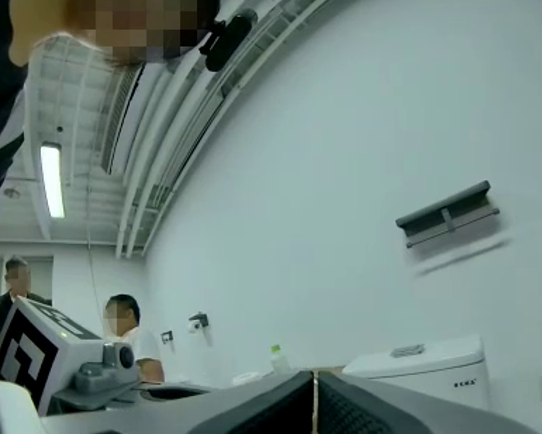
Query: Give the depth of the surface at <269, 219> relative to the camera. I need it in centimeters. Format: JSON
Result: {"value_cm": 115.2}
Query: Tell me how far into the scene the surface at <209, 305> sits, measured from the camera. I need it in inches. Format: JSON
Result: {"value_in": 62.0}
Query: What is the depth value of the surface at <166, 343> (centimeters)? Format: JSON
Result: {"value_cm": 232.9}
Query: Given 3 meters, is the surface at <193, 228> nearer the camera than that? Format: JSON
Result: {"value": true}
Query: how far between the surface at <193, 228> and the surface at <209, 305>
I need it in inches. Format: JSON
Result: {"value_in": 28.2}
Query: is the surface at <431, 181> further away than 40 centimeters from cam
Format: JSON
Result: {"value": true}
